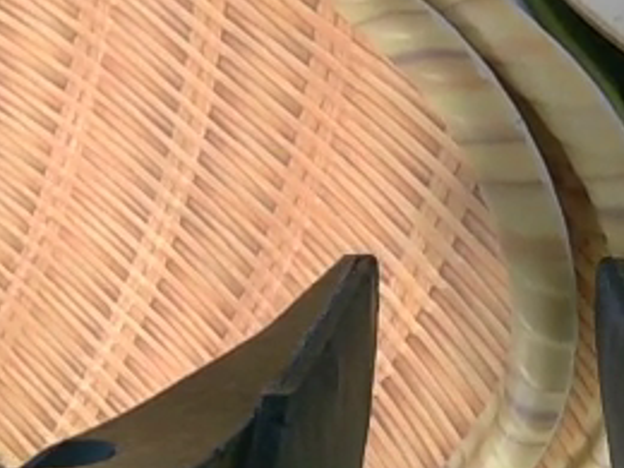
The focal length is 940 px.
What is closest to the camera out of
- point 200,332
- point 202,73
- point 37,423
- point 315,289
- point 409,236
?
point 315,289

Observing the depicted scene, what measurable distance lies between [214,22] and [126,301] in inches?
3.34

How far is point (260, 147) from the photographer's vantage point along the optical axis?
198mm

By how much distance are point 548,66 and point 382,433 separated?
87 mm

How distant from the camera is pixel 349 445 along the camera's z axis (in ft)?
0.41

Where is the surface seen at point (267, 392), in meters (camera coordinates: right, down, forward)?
(-0.004, 0.015, 0.095)

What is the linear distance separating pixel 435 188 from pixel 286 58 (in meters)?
0.04

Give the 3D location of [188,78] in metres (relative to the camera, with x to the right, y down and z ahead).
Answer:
(-0.026, -0.034, 0.208)

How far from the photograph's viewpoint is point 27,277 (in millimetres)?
267

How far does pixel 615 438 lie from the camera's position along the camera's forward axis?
0.411 ft

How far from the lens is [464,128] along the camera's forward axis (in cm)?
13.8

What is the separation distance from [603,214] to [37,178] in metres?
0.16

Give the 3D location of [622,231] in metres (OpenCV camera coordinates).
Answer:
(0.047, 0.000, 0.139)

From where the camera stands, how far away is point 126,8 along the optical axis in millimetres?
212

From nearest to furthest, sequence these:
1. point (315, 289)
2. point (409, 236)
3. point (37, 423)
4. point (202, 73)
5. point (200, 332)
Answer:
point (315, 289), point (409, 236), point (202, 73), point (200, 332), point (37, 423)

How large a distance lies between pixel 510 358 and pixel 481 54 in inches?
2.03

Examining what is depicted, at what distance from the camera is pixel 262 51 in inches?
7.34

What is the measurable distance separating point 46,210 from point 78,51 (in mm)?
48

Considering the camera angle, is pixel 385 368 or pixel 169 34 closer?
pixel 385 368

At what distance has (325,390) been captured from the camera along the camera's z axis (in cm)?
10.7

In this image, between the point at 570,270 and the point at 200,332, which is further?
the point at 200,332

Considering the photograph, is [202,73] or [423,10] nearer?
[423,10]

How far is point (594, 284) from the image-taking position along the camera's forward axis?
145 millimetres
